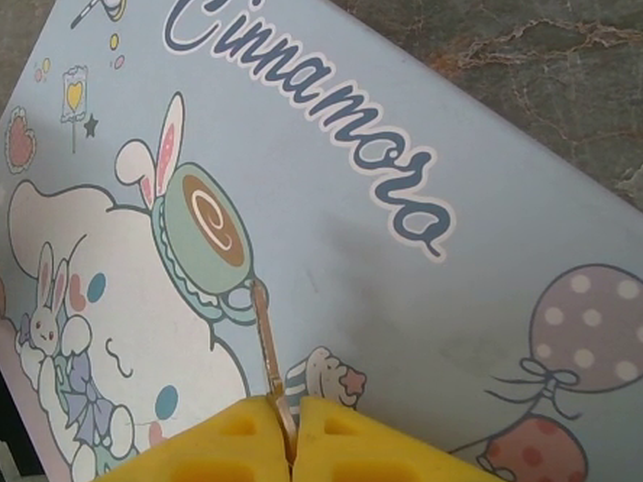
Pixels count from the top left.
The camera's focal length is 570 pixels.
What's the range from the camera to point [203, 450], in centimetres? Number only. 7.4
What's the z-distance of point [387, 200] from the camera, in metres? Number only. 0.095
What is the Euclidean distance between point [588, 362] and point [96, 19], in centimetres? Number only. 13.5
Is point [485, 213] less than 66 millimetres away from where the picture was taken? no
